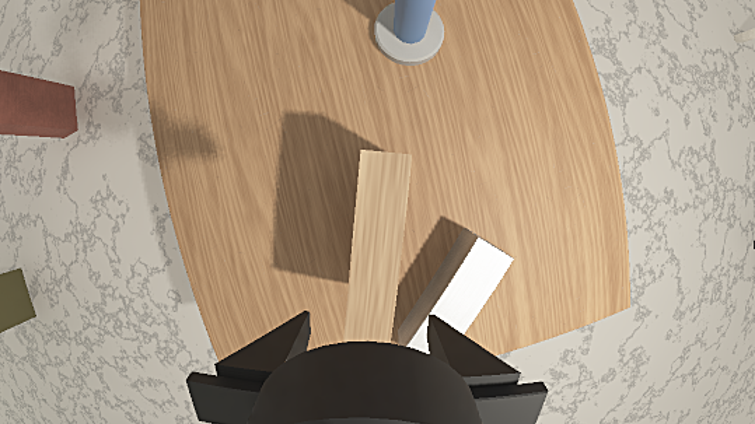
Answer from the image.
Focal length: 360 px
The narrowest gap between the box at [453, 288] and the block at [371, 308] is 4.3 centimeters.
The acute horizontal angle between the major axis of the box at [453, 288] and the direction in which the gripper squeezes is 61°.
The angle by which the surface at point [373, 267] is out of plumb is 90°.
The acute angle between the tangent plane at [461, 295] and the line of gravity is 90°.
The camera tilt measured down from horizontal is 84°.
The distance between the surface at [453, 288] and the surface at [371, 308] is 12.9 centimeters.
